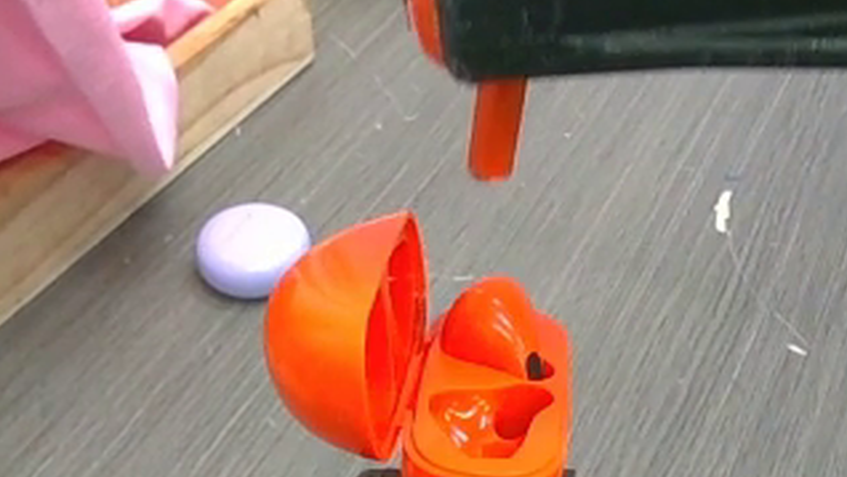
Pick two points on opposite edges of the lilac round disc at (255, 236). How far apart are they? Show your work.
Real span ≈ 4.6 cm
Edge pixels: (212, 287), (280, 208)
Apparent span = sqrt((280 - 212)^2 + (287 - 208)^2) = 104 px
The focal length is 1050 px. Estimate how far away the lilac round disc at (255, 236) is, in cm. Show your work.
Depth = focal length * real span / apparent span = 1050 * 4.6 / 104 = 46.4 cm
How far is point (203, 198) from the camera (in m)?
0.492
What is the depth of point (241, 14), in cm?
50.3
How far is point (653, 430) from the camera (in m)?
0.402
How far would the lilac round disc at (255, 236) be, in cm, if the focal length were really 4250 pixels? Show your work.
Depth = focal length * real span / apparent span = 4250 * 4.6 / 104 = 188.0 cm
